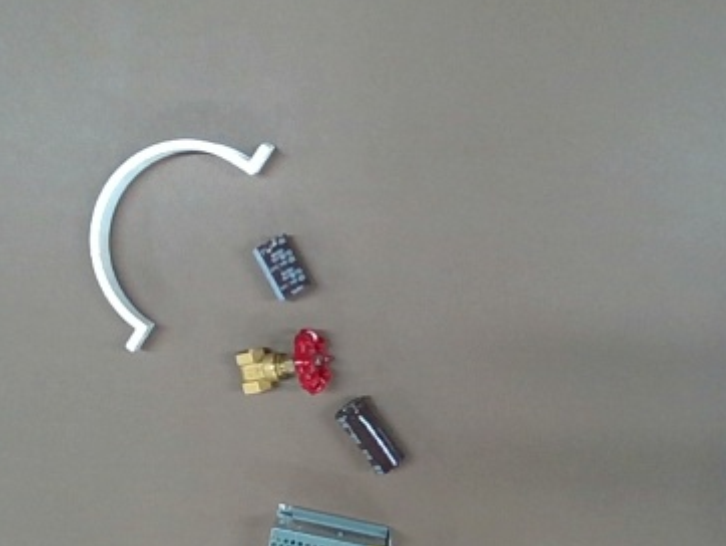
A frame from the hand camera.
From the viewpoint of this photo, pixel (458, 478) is 647mm away.
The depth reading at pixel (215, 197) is 639mm.
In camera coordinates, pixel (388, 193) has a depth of 636mm.
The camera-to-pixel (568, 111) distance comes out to 630mm.
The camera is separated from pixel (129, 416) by 650mm.
